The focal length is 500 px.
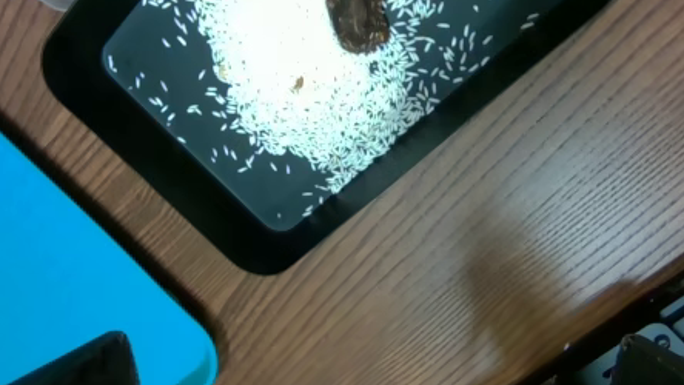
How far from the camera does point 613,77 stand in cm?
27.9

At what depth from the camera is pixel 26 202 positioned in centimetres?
37.2

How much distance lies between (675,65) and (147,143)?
12.64 inches

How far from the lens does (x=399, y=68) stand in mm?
292

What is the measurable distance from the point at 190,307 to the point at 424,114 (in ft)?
0.758

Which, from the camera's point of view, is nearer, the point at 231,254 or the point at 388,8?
the point at 388,8

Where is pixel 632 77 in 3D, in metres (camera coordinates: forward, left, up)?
(0.277, -0.169, 0.067)

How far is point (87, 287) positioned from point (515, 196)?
12.74 inches

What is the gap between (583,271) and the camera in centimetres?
33.0

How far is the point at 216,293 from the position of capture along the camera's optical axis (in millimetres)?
381

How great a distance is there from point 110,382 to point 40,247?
1.143 feet

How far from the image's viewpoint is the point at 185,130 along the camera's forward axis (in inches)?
13.02

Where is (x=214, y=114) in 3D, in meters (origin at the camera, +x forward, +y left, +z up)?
(0.323, 0.080, 0.050)

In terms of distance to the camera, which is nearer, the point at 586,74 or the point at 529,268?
the point at 586,74

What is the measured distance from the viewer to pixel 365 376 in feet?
1.283

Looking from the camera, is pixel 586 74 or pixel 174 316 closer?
pixel 586 74

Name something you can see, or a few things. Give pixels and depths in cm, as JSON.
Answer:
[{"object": "rice", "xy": [282, 57], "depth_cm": 30.1}]

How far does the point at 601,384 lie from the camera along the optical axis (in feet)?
1.111
